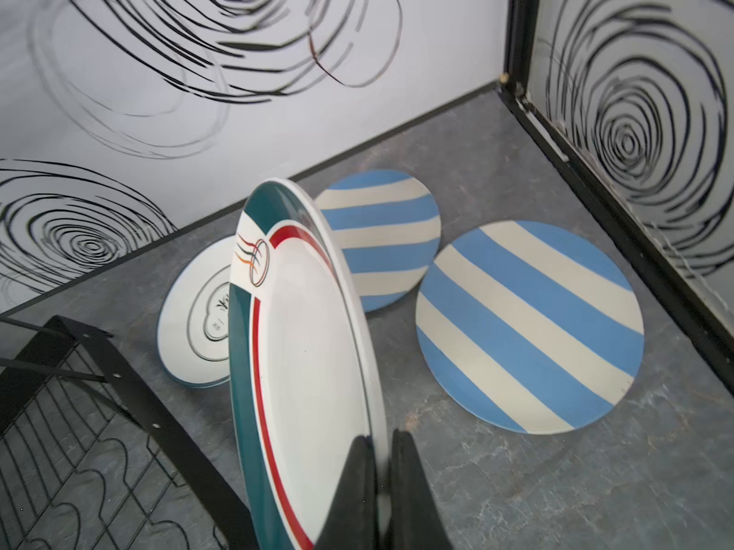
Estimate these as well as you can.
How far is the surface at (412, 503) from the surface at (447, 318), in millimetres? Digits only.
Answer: 267
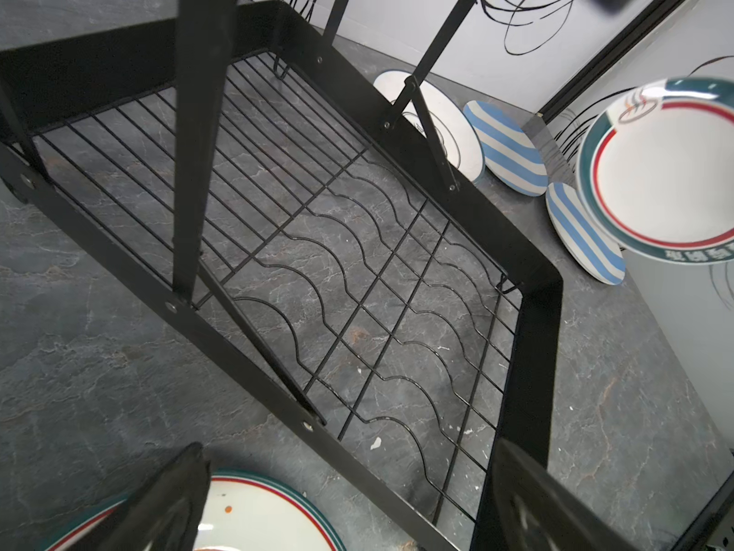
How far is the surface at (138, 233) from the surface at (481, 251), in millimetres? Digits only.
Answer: 337
